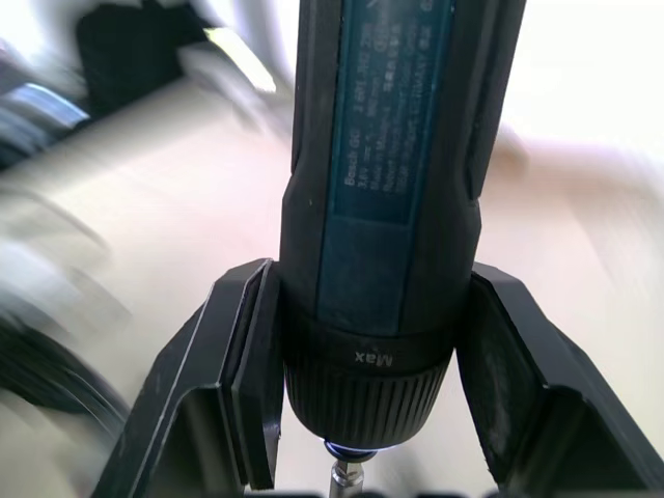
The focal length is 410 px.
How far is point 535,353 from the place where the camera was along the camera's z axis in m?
0.060

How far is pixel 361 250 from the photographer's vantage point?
65 millimetres

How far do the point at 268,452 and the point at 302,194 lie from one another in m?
0.041

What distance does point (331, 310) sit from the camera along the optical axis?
7.0 cm

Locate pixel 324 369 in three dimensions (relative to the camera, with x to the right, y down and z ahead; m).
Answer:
(-0.002, 0.023, 0.076)

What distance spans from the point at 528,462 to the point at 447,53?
0.204ft

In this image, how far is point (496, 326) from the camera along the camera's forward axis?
0.224 ft

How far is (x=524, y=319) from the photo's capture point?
0.065m

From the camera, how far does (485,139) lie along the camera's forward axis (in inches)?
2.49

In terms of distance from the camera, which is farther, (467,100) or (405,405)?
(405,405)

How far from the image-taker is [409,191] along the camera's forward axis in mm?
61

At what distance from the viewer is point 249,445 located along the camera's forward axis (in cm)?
6.0

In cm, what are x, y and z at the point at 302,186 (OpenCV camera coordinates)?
(-0.5, -1.0, 6.6)

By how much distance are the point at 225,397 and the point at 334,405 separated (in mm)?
29

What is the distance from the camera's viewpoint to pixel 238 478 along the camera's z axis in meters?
0.063

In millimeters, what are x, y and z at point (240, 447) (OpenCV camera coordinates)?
(-14, 30, 60)

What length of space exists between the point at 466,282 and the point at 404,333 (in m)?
0.015

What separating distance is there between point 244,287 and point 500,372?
0.046 meters

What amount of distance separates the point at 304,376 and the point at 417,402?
0.077ft

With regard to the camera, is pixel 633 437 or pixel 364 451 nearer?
pixel 633 437

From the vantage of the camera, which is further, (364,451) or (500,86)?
(364,451)
